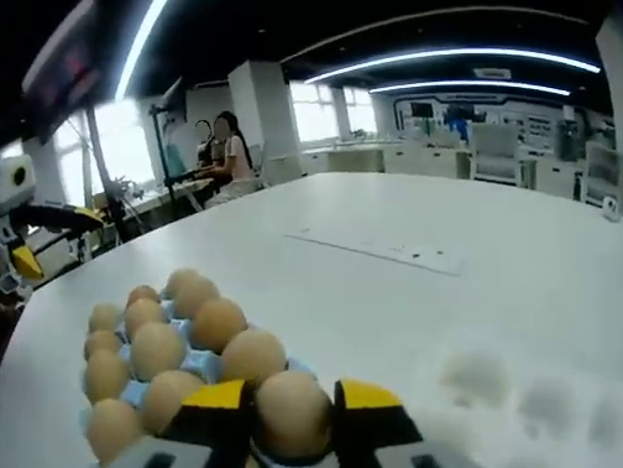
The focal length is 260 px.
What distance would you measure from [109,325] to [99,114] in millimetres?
4730

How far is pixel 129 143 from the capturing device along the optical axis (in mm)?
3383

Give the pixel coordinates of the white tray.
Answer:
[537, 421]

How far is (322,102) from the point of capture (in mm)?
5471

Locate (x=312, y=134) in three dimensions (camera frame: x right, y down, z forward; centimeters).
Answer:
(3.9, -218.5, 539.9)

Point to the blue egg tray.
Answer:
(199,364)

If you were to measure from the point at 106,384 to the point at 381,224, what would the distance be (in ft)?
1.330

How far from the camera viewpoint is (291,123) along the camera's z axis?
4.345m

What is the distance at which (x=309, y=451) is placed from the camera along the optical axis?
0.074 m

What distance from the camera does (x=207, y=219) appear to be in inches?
24.85

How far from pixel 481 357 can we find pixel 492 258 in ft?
0.550

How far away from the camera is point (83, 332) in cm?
21.5

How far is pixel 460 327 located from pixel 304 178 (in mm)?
896

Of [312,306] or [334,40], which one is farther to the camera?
[334,40]

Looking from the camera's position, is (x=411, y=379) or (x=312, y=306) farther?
(x=312, y=306)

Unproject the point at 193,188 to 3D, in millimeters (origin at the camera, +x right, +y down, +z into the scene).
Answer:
(-977, -398, 1996)

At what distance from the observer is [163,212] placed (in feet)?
6.197

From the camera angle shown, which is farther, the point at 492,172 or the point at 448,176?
the point at 448,176

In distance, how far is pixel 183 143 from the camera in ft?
13.232
